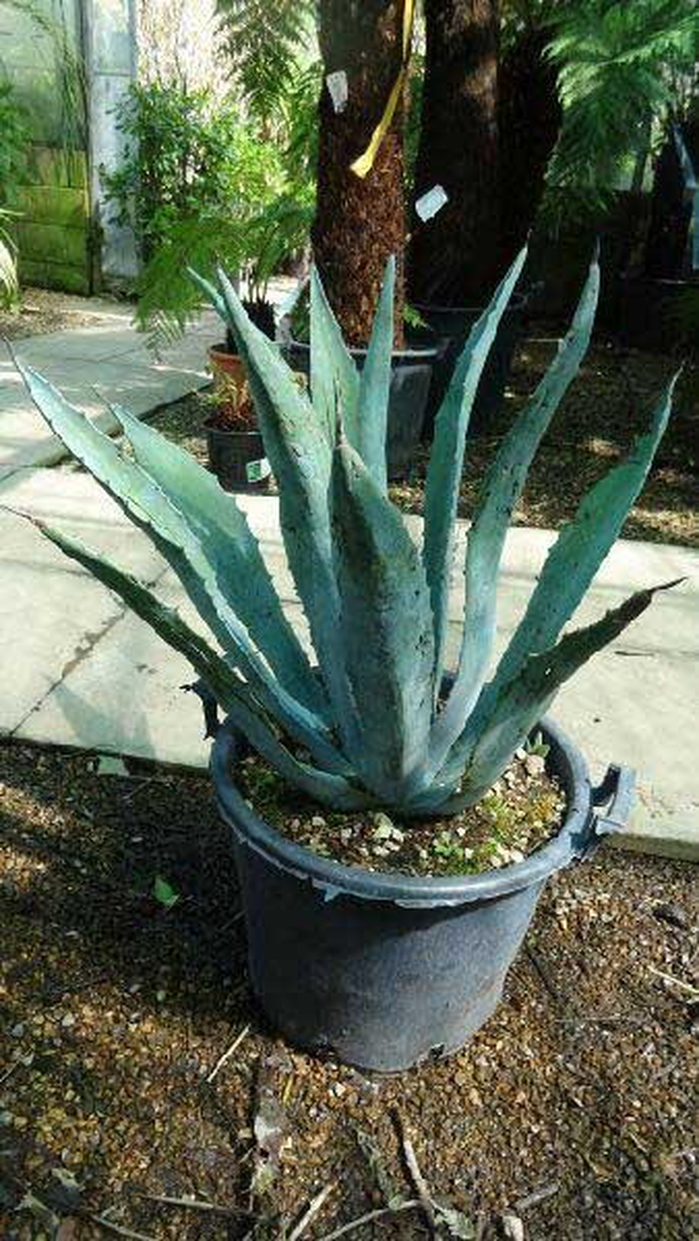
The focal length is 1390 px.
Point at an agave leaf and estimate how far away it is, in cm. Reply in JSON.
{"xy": [497, 522], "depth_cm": 159.3}
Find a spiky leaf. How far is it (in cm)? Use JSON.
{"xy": [298, 497], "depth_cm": 151.8}
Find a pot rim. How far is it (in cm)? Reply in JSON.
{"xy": [414, 884], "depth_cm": 145.3}
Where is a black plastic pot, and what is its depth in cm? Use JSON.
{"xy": [393, 927], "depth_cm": 152.6}
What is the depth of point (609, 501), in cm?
147.7
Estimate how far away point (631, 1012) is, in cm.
180.7
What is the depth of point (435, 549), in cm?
159.9
